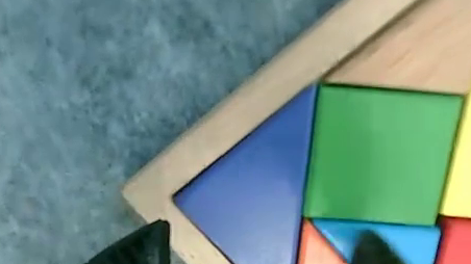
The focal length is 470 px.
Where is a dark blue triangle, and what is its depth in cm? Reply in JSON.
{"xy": [251, 194], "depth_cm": 12.5}
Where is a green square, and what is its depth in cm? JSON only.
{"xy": [381, 152], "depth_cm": 12.0}
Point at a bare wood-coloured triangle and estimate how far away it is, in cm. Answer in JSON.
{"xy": [418, 53], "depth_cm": 11.4}
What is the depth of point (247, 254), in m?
0.130
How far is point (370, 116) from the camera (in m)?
0.118
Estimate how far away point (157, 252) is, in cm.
11.1
